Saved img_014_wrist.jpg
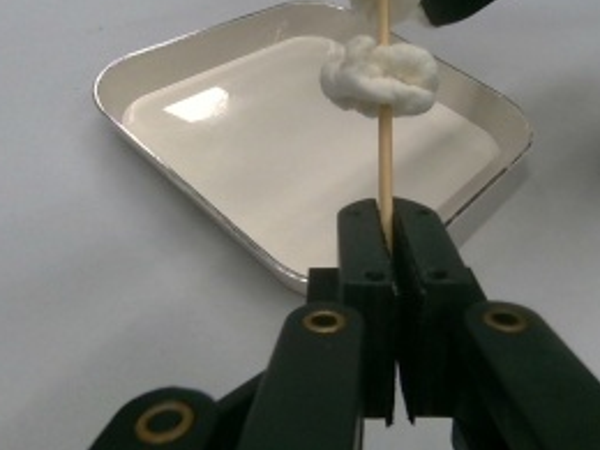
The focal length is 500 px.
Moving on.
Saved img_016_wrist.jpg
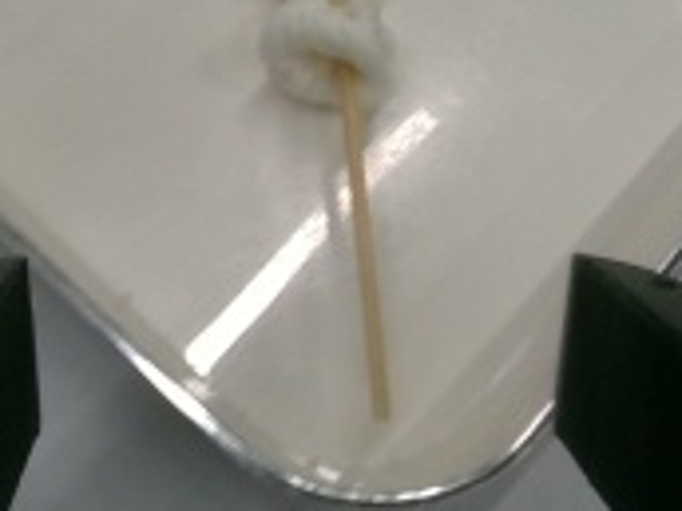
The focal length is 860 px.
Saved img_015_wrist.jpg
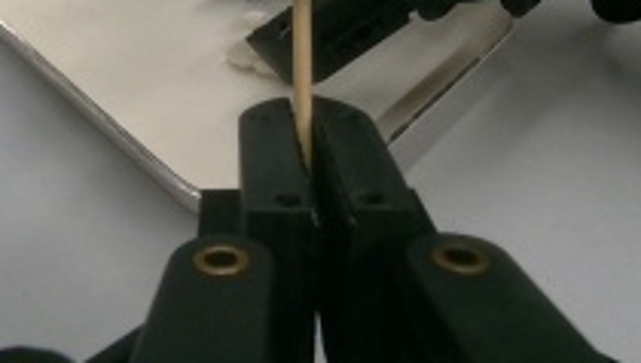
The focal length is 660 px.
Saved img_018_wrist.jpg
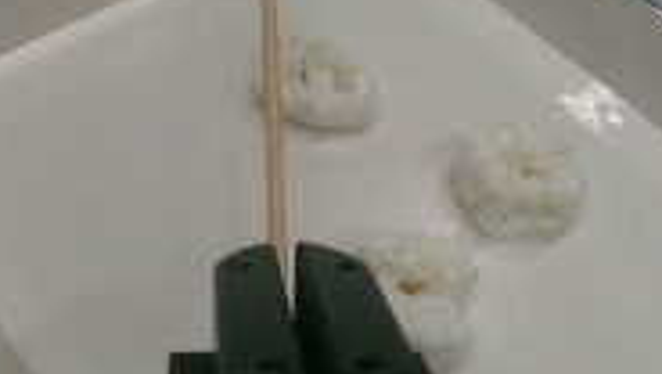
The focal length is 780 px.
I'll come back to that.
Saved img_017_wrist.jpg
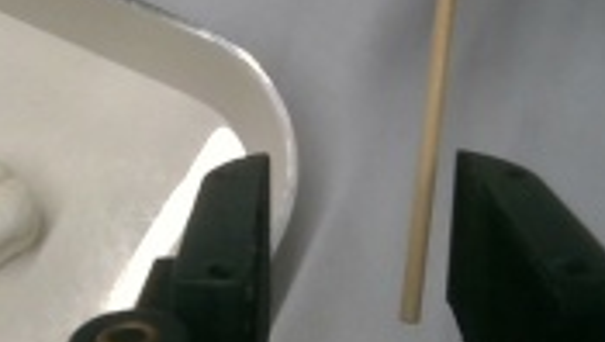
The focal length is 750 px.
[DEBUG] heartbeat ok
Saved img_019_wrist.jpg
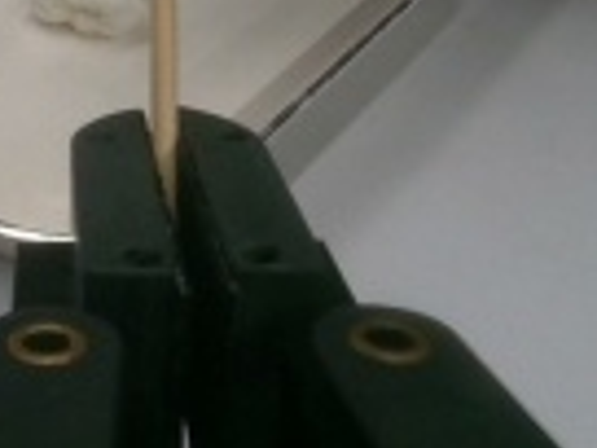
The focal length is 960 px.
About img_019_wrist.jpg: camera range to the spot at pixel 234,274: 75 millimeters
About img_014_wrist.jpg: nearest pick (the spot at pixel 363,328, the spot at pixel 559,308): the spot at pixel 363,328
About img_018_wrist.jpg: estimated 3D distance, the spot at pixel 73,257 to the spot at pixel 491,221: 76 millimeters
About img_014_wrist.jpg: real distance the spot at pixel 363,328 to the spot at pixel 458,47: 277 millimeters
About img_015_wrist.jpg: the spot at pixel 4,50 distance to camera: 184 millimeters
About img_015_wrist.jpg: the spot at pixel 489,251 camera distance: 73 millimeters
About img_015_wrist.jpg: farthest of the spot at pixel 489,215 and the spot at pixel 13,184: the spot at pixel 489,215
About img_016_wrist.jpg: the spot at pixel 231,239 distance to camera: 146 millimeters
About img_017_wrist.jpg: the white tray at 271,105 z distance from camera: 143 millimeters
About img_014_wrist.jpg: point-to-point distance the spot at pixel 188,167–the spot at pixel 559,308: 152 millimeters
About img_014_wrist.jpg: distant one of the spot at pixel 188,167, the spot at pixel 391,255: the spot at pixel 188,167
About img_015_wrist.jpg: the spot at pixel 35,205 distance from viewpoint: 158 millimeters
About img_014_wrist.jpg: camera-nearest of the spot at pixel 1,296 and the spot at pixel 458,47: the spot at pixel 1,296
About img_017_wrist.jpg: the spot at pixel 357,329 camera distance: 149 millimeters
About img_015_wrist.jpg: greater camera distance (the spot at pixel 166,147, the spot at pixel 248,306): the spot at pixel 166,147
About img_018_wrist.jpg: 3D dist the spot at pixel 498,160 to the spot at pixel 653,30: 51 millimeters
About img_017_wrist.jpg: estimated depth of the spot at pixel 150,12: 146 millimeters
